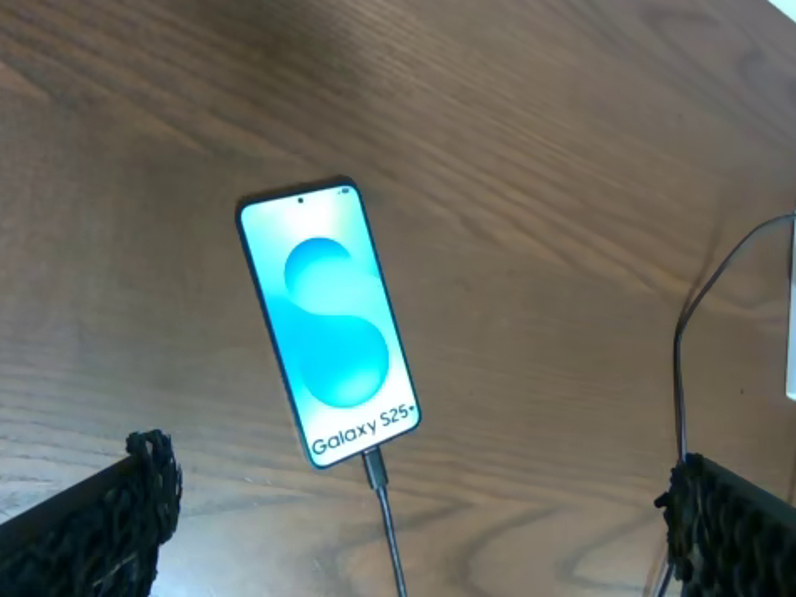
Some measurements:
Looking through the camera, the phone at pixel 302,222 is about 12.3 in away.
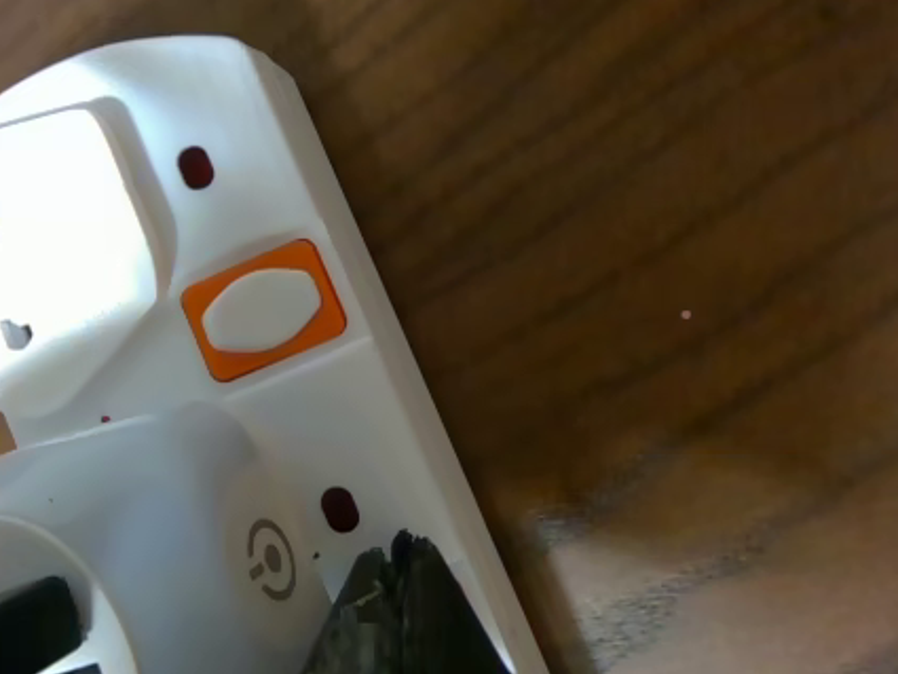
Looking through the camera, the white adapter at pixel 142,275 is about 4.0 in away.
